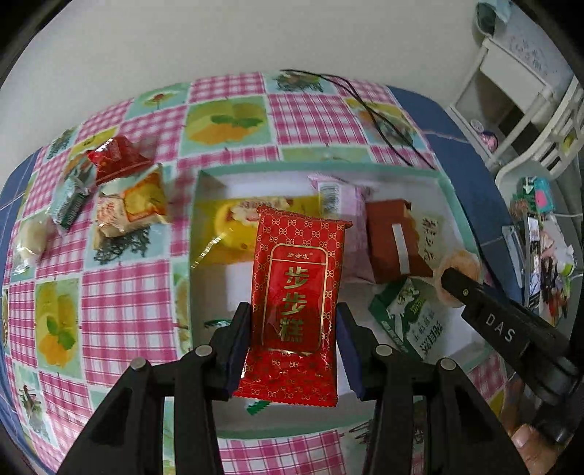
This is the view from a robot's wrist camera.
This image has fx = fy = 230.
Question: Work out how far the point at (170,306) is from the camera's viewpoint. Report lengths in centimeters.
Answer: about 17.4 centimeters

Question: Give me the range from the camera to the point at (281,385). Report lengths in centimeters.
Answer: about 10.6 centimeters

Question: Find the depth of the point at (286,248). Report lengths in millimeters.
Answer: about 124 millimeters

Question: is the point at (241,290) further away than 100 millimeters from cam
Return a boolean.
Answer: true

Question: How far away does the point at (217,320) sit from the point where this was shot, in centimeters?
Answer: about 16.9 centimeters

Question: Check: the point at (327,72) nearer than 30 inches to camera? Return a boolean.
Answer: true

